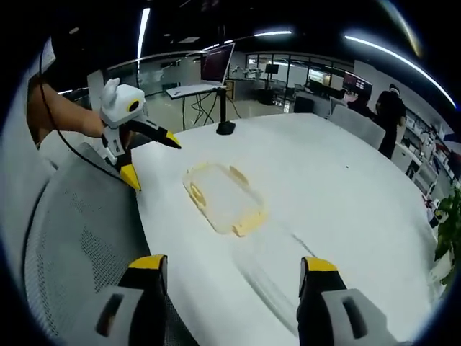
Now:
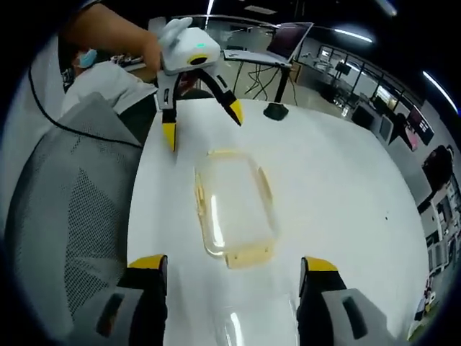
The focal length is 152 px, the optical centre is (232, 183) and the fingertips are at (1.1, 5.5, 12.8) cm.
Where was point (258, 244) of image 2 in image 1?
[252, 212]
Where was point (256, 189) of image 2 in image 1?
[233, 181]
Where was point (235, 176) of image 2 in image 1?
[215, 179]
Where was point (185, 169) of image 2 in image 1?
[175, 188]
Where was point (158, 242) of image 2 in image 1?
[176, 240]
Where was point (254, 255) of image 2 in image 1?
[253, 219]
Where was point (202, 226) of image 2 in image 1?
[206, 215]
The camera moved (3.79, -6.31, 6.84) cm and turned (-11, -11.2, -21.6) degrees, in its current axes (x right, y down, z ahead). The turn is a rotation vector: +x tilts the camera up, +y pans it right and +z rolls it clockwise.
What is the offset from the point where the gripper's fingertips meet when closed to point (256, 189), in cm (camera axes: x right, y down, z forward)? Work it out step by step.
In image 1: (233, 181)
Lens distortion: small
Without the rotation = (233, 181) rotated by (11, 11.2, 21.6) degrees = (269, 158)
Parallax in y = 158 - 189 = -31 px
Pixels from centre = 158 - 183 = -25 px
Depth = (focal length · move down - pixels from centre · move ahead) / parallax = (152 · (-6.31) - (-25) · 6.84) / (-31) = (-959.12 - (-171)) / (-31) = -788.12 / (-31) = 25.4 cm
Right of the camera = (x - centre x) · depth / focal length = (256 - 232) · 25.4 / 152 = 4.0 cm
Down from the camera = (y - centre y) · depth / focal length = (189 - 183) · 25.4 / 152 = 1.0 cm
Offset = (right, down, depth) - fingertips = (4.0, 1.0, 25.4) - (1.1, 5.5, 12.8) = (2.9, -4.5, 12.6) cm
Between the fingers? no
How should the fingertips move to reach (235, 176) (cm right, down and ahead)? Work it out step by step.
In image 1: (215, 179)
Lens distortion: small
Without the rotation = (215, 179) rotated by (11, 11.2, 21.6) degrees = (252, 149)
Parallax in y = 149 - 176 = -27 px
Pixels from centre = 149 - 183 = -34 px
Depth = (focal length · move down - pixels from centre · move ahead) / parallax = (152 · (-6.31) - (-34) · 6.84) / (-27) = (-959.12 - (-232.56)) / (-27) = -726.56 / (-27) = 26.9 cm
Right of the camera ≈ 0.7 cm
Down from the camera ≈ -1.2 cm
Offset = (right, down, depth) - fingertips = (0.7, -1.2, 26.9) - (1.1, 5.5, 12.8) = (-0.4, -6.7, 14.1) cm
Between the fingers? no
